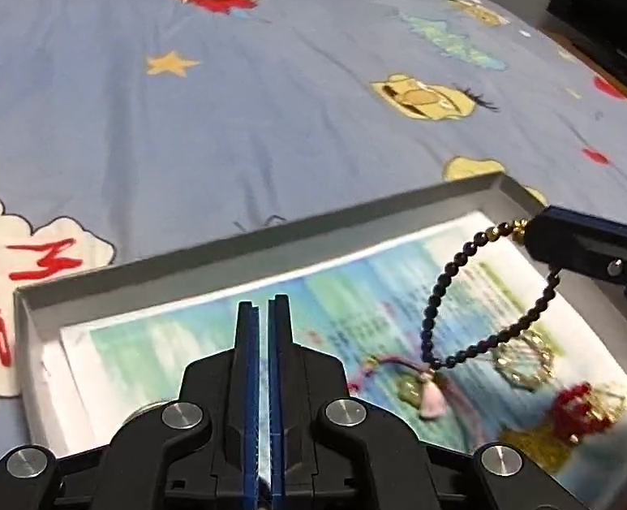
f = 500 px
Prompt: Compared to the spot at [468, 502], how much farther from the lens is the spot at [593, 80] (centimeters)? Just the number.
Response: 68.0

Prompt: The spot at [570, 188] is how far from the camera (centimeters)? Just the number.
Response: 41.5

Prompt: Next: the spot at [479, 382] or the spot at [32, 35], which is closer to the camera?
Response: spot at [479, 382]

